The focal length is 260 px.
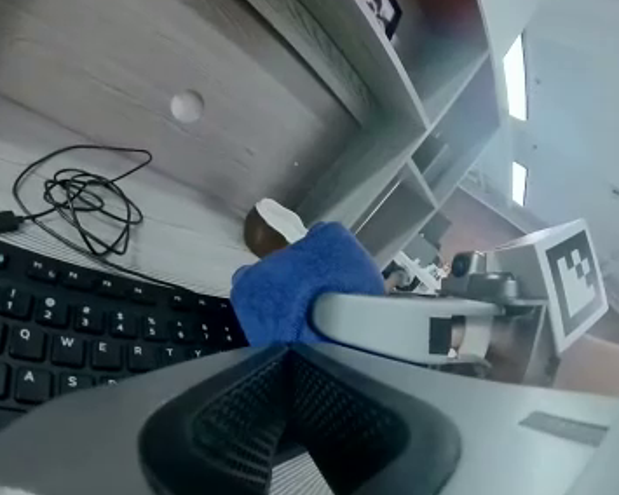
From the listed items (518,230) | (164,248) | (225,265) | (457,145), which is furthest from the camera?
(518,230)

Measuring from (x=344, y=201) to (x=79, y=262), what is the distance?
1.402 ft

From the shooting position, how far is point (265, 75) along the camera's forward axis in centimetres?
35.3

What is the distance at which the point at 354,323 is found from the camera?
13.9 cm

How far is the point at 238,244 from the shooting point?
0.37m

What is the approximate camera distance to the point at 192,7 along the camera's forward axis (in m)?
0.24

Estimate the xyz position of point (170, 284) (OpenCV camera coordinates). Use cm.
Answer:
(-11.3, 3.3, 19.8)

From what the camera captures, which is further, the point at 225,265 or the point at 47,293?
the point at 225,265

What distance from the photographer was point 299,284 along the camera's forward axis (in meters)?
0.15

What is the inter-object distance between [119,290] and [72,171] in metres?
0.17

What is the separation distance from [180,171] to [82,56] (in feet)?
0.73

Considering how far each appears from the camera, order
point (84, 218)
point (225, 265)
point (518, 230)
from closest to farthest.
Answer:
point (84, 218)
point (225, 265)
point (518, 230)

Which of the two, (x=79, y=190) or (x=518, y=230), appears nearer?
(x=79, y=190)

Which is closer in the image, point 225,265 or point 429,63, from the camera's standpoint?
point 225,265

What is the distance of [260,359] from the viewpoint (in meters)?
0.10

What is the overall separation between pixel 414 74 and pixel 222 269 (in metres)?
0.53

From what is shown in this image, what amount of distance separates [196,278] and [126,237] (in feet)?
0.26

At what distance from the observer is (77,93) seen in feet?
0.74

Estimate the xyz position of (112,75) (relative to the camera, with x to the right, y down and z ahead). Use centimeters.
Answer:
(-25.3, -21.9, 24.1)

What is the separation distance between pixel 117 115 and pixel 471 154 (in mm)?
763

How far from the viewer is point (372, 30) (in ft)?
0.83

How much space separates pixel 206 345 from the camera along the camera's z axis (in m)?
0.16

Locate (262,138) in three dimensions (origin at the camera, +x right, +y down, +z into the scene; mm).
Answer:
(-81, -190, 426)
